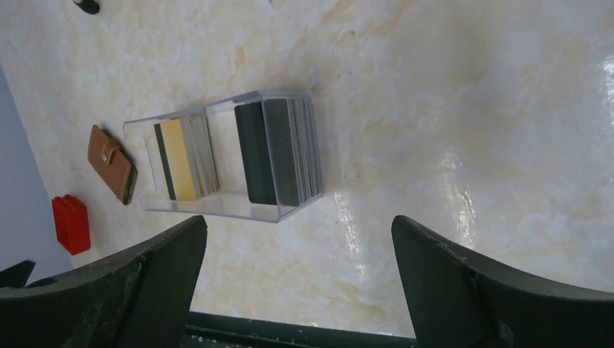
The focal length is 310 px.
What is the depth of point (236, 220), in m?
0.350
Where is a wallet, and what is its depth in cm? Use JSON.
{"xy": [107, 159], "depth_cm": 45.6}
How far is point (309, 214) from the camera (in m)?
0.289
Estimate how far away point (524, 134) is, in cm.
18.5
